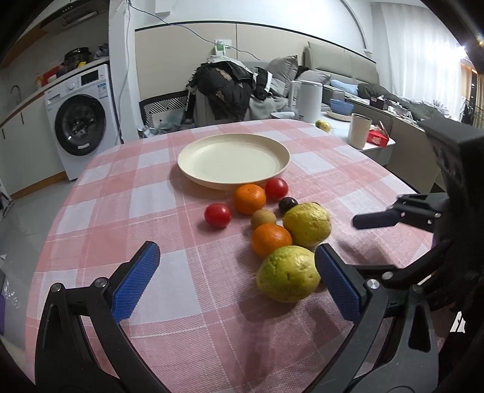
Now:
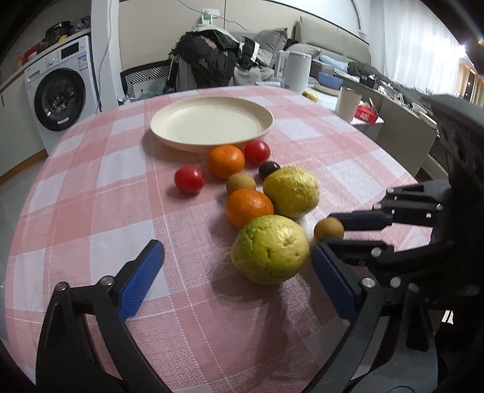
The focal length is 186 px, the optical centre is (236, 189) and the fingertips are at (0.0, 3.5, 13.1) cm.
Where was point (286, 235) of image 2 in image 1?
[302, 261]
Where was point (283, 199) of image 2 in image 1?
[300, 231]
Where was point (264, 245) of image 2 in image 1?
[284, 270]
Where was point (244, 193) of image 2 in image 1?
[267, 228]
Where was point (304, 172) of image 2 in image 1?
[318, 207]
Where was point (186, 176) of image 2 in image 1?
[215, 212]
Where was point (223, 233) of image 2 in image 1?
[248, 262]
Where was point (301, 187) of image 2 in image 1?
[315, 221]
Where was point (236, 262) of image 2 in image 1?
[261, 284]
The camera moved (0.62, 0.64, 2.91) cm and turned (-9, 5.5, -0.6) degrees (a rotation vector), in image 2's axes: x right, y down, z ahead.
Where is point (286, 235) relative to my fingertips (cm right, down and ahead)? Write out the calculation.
Match in image 1: (302, 261)
Lens distortion: too large to triangulate
Depth by eye ≈ 11.3 cm
Right of the camera ≈ 3.2 cm
Down from the camera ≈ 3.0 cm
From the fingertips = (right, down, depth) - fingertips = (3.2, 3.0, 11.3) - (0.0, 3.5, 13.1) = (3.2, -0.5, -1.8) cm
Would the fingertips close on that exact spot? maybe
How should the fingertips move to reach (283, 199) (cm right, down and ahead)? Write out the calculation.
Match in image 1: (300, 231)
Lens distortion: small
With the camera's turn undone = (300, 231) rotated by (9, -5.5, 0.6) degrees = (279, 201)
Disparity in x = 279 - 283 = -4 px, too small to triangulate
Depth by eye ≈ 15.5 cm
Right of the camera = (x - centre x) · depth / focal length = (283 - 236) · 15.5 / 186 = 3.9 cm
Down from the camera = (y - centre y) · depth / focal length = (199 - 189) · 15.5 / 186 = 0.8 cm
From the fingertips = (right, down, depth) - fingertips = (3.9, 0.8, 15.5) - (0.0, 3.5, 13.1) = (3.9, -2.7, 2.4) cm
Would the fingertips close on that exact spot? no
